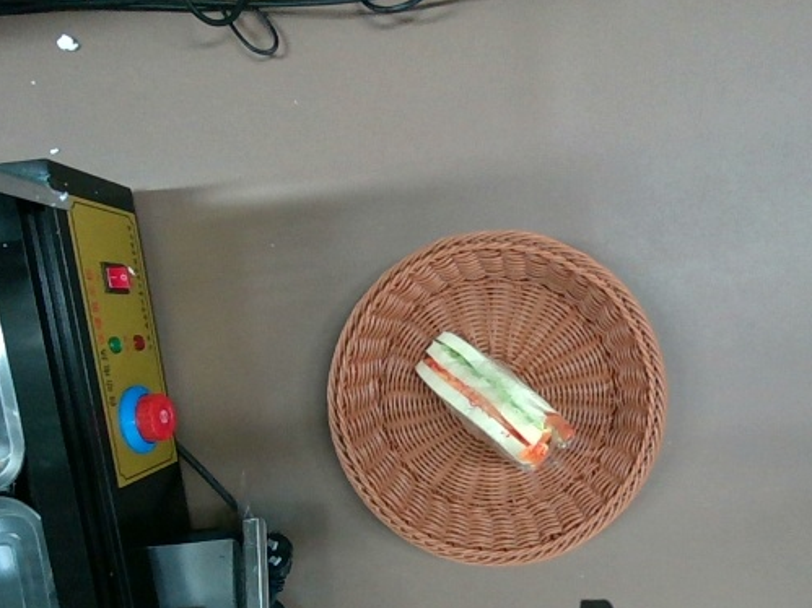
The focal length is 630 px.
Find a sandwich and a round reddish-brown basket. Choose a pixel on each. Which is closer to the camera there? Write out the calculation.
Sandwich: pixel (493, 400), depth ≈ 50.0 cm
Round reddish-brown basket: pixel (386, 465), depth ≈ 58.5 cm
Compare the depths: 50.0 < 58.5
Closer: sandwich
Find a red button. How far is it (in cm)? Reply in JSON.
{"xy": [157, 418], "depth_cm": 52.9}
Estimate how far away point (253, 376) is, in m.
0.60
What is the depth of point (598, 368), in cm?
58.5
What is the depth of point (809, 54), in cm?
56.3
